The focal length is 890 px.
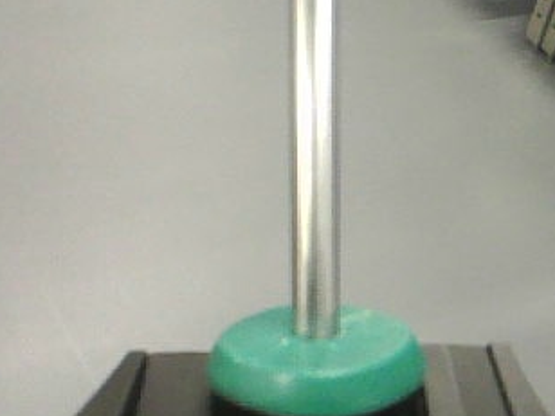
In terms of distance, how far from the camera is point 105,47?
2.032 metres

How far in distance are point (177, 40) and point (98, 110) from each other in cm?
31.8

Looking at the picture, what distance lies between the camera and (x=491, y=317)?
1.554 metres

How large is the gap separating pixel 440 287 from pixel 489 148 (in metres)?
0.441

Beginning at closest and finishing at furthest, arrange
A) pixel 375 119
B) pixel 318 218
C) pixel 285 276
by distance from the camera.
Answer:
pixel 318 218 → pixel 285 276 → pixel 375 119

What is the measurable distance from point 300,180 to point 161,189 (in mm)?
1637

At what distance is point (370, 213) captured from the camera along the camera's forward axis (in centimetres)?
171.4

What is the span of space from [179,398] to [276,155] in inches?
67.28

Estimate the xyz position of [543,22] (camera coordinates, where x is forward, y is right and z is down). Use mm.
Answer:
(2169, 657, -460)

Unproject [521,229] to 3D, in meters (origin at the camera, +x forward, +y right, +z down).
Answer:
(1.729, 0.479, 0.043)

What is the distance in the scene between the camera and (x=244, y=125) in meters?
1.877

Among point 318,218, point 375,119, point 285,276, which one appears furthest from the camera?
point 375,119

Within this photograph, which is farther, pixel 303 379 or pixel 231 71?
pixel 231 71

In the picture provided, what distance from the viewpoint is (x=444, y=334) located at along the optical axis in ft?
4.965

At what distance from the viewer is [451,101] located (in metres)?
2.006

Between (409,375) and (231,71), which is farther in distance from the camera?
(231,71)

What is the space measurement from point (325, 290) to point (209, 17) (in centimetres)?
212.9

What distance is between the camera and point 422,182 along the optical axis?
70.77 inches

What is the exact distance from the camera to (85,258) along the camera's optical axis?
156.5 centimetres

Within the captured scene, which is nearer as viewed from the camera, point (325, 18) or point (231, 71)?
point (325, 18)

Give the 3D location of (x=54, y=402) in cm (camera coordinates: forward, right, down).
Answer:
(135.0, -32.9, 28.8)

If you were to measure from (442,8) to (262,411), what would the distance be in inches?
91.04

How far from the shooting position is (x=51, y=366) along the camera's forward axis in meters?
1.396
